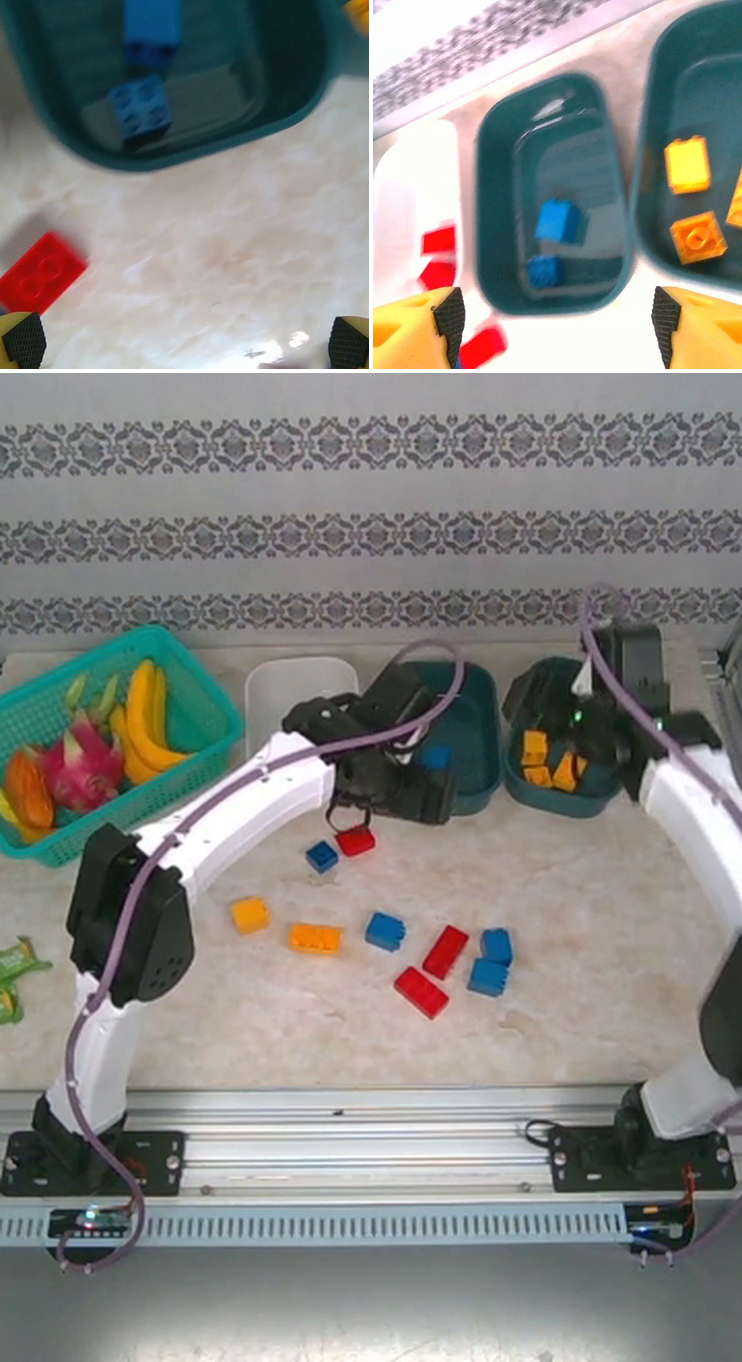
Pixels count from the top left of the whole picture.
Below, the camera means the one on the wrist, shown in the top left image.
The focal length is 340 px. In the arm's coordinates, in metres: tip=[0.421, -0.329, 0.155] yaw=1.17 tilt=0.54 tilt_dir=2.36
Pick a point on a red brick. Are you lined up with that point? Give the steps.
Red brick: at (38, 272)
Spot straight below the gripper: (143, 267)
Error right in the image ≈ -0.063 m
Error up in the image ≈ 0.000 m
Image right, in the arm's axes = (cos(yaw), sin(yaw)) = (cos(1.17), sin(1.17)) = (0.390, 0.921)
Image up, in the arm's axes = (-sin(yaw), cos(yaw)) = (-0.921, 0.390)
Move = error right × image right + error up × image up = -0.063 × (0.390, 0.921) + 0.000 × (-0.921, 0.390) = (-0.025, -0.058) m
Target = tip + move = (0.421, -0.329) + (-0.025, -0.058) = (0.396, -0.387) m
Length of the move = √((-0.025)² + (-0.058)²) = 0.063 m
Lined up (within 0.02 m)? 0.063 ≥ 0.02, so no
